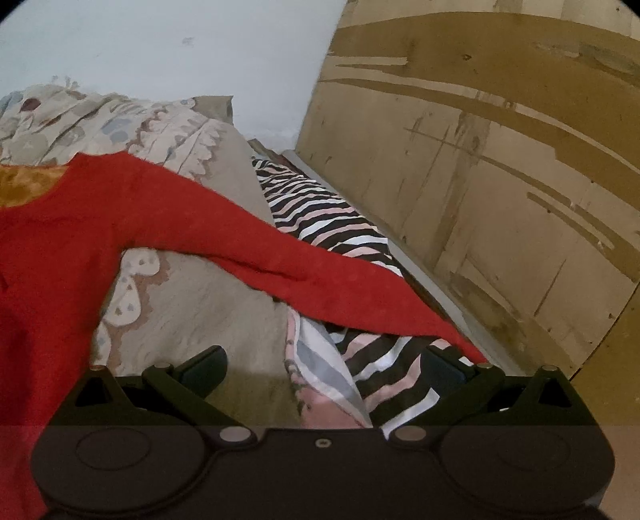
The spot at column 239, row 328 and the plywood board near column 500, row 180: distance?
Looks like 48 centimetres.
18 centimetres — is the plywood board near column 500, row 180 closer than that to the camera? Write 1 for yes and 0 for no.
0
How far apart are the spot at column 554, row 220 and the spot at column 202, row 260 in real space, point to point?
48 centimetres or so.
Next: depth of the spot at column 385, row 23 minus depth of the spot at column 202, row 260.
Roughly 46 centimetres farther from the camera.
